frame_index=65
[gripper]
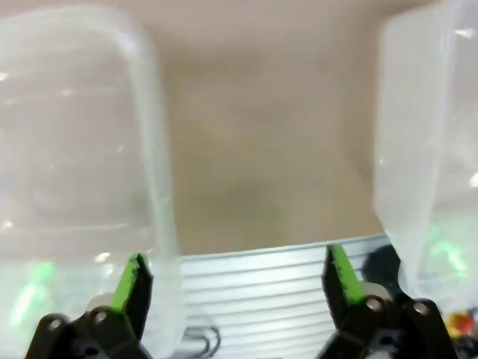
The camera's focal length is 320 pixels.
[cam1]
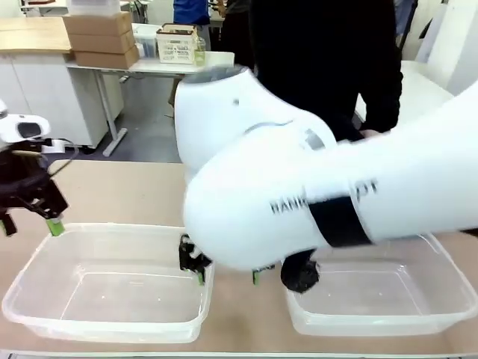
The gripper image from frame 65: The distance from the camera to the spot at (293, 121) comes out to 23 cm.
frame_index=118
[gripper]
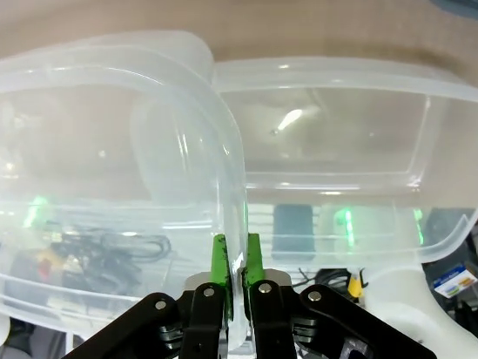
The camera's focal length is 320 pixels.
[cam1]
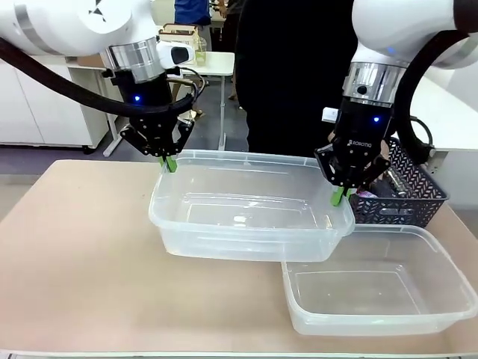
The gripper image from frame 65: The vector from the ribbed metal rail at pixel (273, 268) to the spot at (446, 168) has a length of 29 cm.
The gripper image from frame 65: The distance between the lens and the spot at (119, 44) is 19 cm.
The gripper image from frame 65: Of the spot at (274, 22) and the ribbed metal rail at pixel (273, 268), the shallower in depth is the spot at (274, 22).
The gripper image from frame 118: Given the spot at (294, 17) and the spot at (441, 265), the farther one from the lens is the spot at (441, 265).
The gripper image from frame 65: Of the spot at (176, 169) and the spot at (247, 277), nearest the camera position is the spot at (176, 169).
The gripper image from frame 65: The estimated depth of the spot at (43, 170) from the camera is 22 cm.
